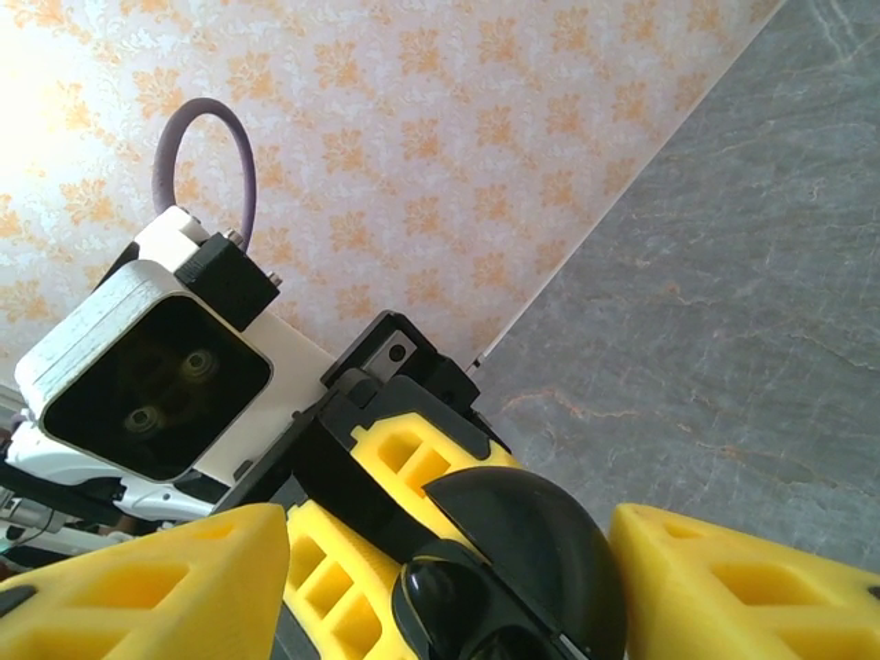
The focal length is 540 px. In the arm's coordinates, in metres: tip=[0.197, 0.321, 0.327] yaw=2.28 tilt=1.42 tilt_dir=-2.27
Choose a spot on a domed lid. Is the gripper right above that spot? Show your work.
Domed lid: at (536, 543)
Spot straight below the gripper: (454, 531)
Error right in the image ~ 0.014 m
Error up in the image ~ -0.007 m
Image right, in the arm's axes = (cos(yaw), sin(yaw)) = (cos(2.28), sin(2.28)) = (-0.651, 0.759)
Image up, in the arm's axes = (-sin(yaw), cos(yaw)) = (-0.759, -0.651)
Move = error right * image right + error up * image up = 0.014 * (-0.651, 0.759) + (-0.007) * (-0.759, -0.651) = (-0.004, 0.015) m
Goal = tip + move = (0.197, 0.321) + (-0.004, 0.015) = (0.193, 0.336) m
Length of the move = sqrt((-0.004)**2 + 0.015**2) = 0.016 m
Lined up (within 0.02 m)? 0.016 < 0.02, so yes
